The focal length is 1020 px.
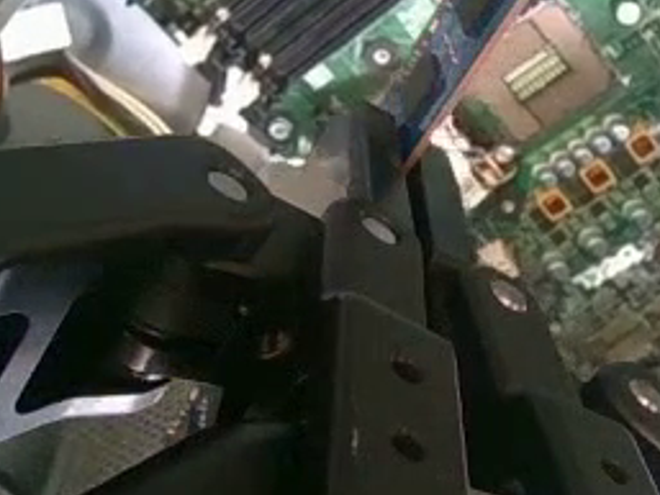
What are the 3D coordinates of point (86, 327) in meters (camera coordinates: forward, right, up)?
(0.103, -0.025, -0.008)

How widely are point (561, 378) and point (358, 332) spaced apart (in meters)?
0.03

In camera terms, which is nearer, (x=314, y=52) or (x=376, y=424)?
(x=376, y=424)

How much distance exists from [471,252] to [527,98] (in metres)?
0.22

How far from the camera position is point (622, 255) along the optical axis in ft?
1.24

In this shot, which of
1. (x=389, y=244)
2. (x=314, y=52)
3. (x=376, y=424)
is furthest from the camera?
(x=314, y=52)

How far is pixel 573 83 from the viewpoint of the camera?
339mm

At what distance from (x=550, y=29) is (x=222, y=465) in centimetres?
27.3

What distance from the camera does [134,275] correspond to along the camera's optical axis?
0.10 meters

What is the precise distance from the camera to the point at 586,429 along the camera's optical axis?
0.09m

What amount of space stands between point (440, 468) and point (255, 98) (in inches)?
10.15

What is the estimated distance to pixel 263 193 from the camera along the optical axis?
4.47 inches

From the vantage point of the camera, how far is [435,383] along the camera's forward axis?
0.299 feet

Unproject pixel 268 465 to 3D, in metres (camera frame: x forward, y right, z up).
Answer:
(0.084, -0.005, -0.018)

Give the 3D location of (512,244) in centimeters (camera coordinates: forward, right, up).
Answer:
(37.5, 6.8, 0.1)

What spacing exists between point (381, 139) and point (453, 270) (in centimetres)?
3.0

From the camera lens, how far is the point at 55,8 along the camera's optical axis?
30.4 centimetres

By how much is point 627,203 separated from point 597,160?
0.02 m

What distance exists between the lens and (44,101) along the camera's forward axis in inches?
13.88

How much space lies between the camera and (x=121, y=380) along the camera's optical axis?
0.348 ft

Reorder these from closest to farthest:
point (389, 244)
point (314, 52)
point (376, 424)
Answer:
point (376, 424) → point (389, 244) → point (314, 52)
